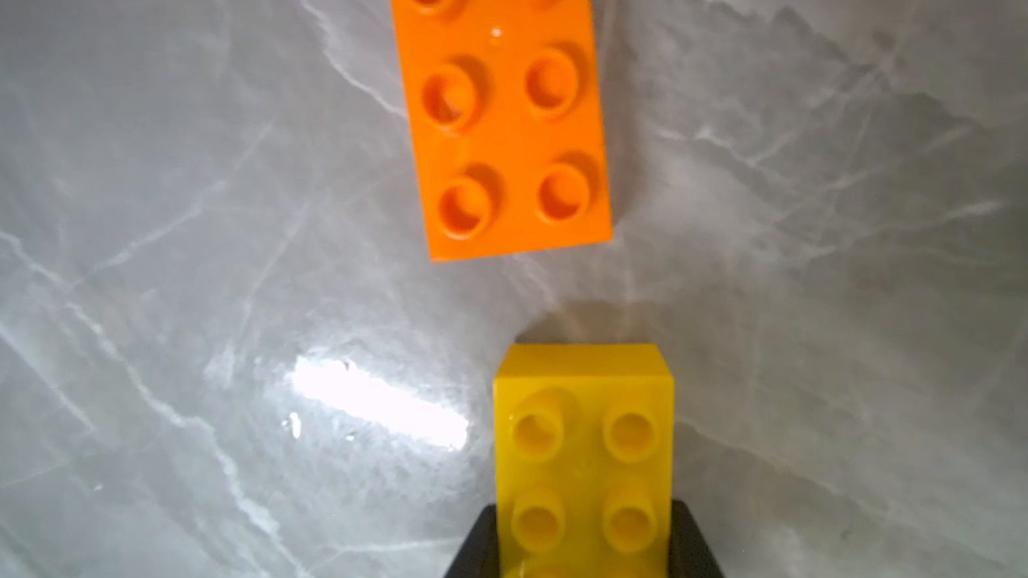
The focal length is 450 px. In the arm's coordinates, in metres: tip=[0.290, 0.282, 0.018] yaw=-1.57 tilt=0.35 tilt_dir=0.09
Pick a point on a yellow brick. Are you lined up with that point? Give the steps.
Yellow brick: pixel (585, 432)
Going straight down, the gripper lands at: (568, 532)
Offset right in the image ≈ 0.004 m
Offset up in the image ≈ 0.026 m
Image right, in the arm's axes = (cos(yaw), sin(yaw)) = (cos(-1.57), sin(-1.57)) = (0.001, -1.000)
Image up, in the arm's axes = (-sin(yaw), cos(yaw)) = (1.000, 0.001)
Move = offset right * image right + offset up * image up = 0.004 * (0.001, -1.000) + 0.026 * (1.000, 0.001) = (0.026, -0.004) m
Target = tip + move = (0.290, 0.282) + (0.026, -0.004) = (0.316, 0.278) m
Length of the move = sqrt(0.026^2 + (-0.004)^2) = 0.026 m
Lined up (within 0.02 m)? 0.026 >= 0.02, so no
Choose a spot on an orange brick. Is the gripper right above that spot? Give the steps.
Orange brick: pixel (498, 88)
Going straight down, the gripper lands at: (568, 532)
Offset right in the image ≈ -0.012 m
Offset up in the image ≈ 0.081 m
Image right, in the arm's axes = (cos(yaw), sin(yaw)) = (cos(-1.57), sin(-1.57)) = (0.001, -1.000)
Image up, in the arm's axes = (-sin(yaw), cos(yaw)) = (1.000, 0.001)
Move = offset right * image right + offset up * image up = -0.012 * (0.001, -1.000) + 0.081 * (1.000, 0.001) = (0.081, 0.012) m
Target = tip + move = (0.290, 0.282) + (0.081, 0.012) = (0.371, 0.294) m
Length of the move = sqrt(0.081^2 + 0.012^2) = 0.082 m
Lined up (within 0.02 m)? 0.082 >= 0.02, so no
